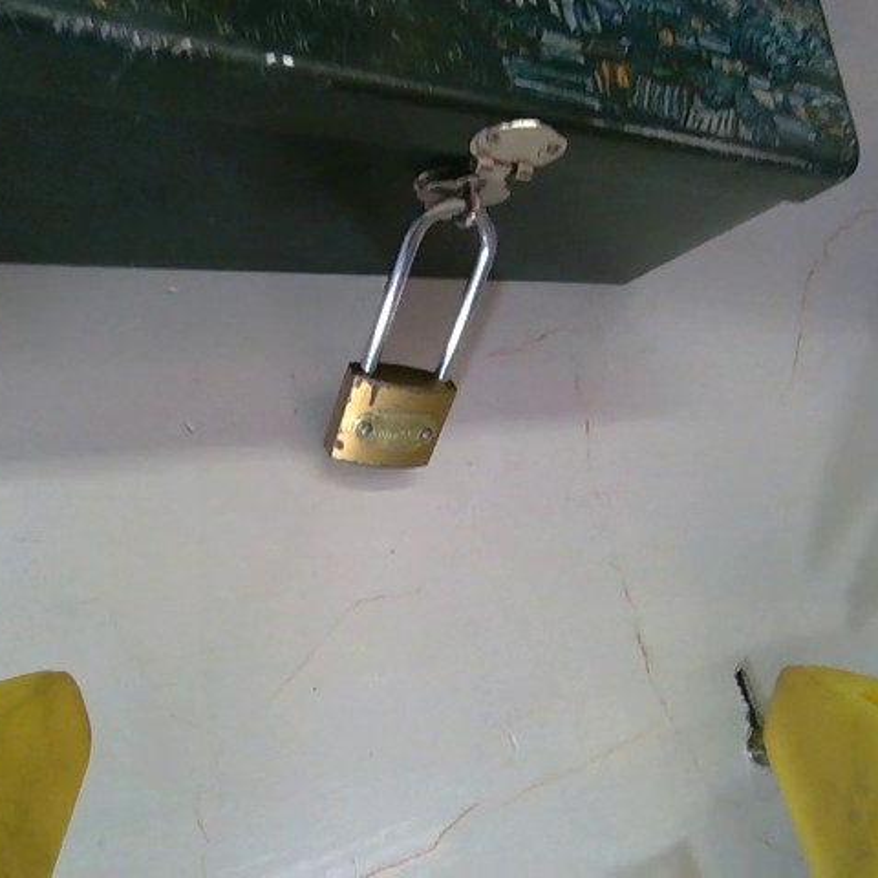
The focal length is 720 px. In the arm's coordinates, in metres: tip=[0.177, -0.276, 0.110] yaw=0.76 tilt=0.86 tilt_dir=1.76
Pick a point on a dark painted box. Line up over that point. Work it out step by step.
Dark painted box: pixel (192, 149)
Going straight down, the gripper lands at: (216, 667)
Gap right in the image ≈ -0.026 m
Gap up in the image ≈ 0.098 m
Image right, in the arm's axes = (cos(yaw), sin(yaw)) = (cos(0.76), sin(0.76)) = (0.725, 0.689)
Image up, in the arm's axes = (-sin(yaw), cos(yaw)) = (-0.689, 0.725)
Move = gap right × image right + gap up × image up = -0.026 × (0.725, 0.689) + 0.098 × (-0.689, 0.725) = (-0.086, 0.053) m
Goal = tip + move = (0.177, -0.276) + (-0.086, 0.053) = (0.091, -0.223) m
Length of the move = √((-0.086)² + 0.053²) = 0.101 m
Lined up to begin with (within 0.02 m)? 0.101 ≥ 0.02, so no
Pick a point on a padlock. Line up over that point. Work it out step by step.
Padlock: pixel (390, 417)
Going straight down, the gripper lands at: (216, 667)
Gap right in the image ≈ 0.036 m
Gap up in the image ≈ 0.062 m
Image right, in the arm's axes = (cos(yaw), sin(yaw)) = (cos(0.76), sin(0.76)) = (0.725, 0.689)
Image up, in the arm's axes = (-sin(yaw), cos(yaw)) = (-0.689, 0.725)
Move = gap right × image right + gap up × image up = 0.036 × (0.725, 0.689) + 0.062 × (-0.689, 0.725) = (-0.017, 0.070) m
Goal = tip + move = (0.177, -0.276) + (-0.017, 0.070) = (0.160, -0.206) m
Length of the move = √((-0.017)² + 0.070²) = 0.072 m
Lined up to begin with (within 0.02 m)? 0.072 ≥ 0.02, so no
